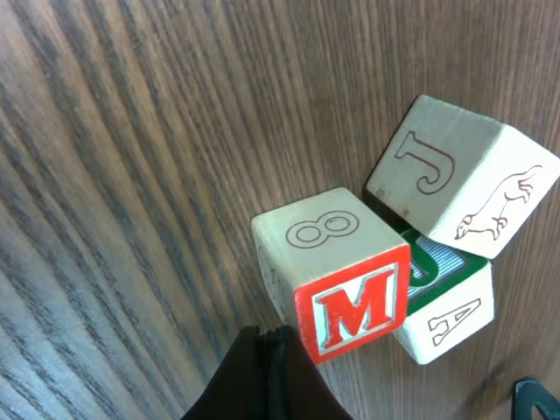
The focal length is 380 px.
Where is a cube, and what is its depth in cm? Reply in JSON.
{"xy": [334, 256], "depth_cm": 8.7}
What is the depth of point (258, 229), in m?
0.100
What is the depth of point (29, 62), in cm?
6.9
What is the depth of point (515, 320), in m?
0.197
